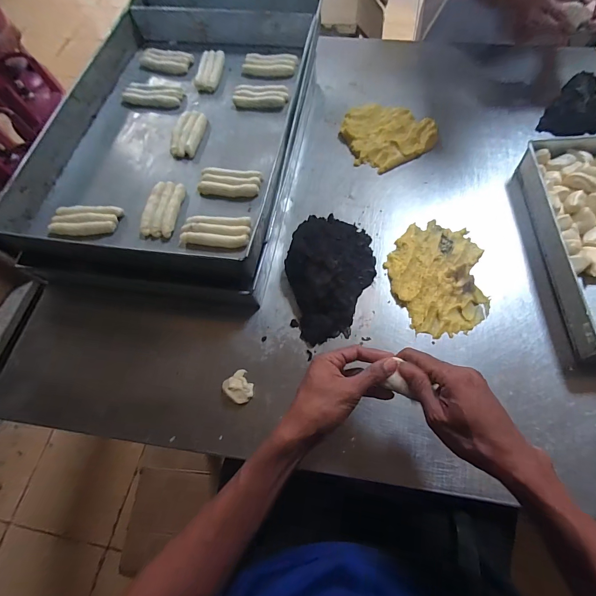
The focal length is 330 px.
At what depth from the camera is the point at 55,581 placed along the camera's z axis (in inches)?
51.28

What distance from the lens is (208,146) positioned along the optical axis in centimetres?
66.7

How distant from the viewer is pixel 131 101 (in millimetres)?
749

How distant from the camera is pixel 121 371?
556 mm

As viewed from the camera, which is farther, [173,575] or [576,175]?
[576,175]

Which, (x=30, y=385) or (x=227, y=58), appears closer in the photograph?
(x=30, y=385)

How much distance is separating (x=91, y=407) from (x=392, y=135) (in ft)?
2.43

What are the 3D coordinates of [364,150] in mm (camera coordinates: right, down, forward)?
(142, -300, 687)

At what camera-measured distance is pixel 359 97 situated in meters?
0.81

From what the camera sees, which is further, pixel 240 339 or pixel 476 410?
pixel 240 339

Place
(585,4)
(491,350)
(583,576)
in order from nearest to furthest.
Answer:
(583,576) → (491,350) → (585,4)

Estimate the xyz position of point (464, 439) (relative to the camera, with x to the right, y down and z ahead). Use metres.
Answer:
(0.156, 0.133, 0.284)

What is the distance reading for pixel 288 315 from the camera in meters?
0.55

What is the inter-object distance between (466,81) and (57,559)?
6.985ft

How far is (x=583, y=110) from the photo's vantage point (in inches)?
24.88

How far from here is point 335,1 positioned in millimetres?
1219

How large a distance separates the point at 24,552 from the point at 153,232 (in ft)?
5.24

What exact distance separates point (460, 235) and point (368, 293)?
0.665 ft

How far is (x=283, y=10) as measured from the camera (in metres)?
0.74

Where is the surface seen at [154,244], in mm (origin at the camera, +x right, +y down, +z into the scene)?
(-232, -84, 576)

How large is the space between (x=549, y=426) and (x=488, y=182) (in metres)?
0.46

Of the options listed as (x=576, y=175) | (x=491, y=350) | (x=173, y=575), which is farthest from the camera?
(x=576, y=175)

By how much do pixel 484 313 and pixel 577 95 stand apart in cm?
52.2
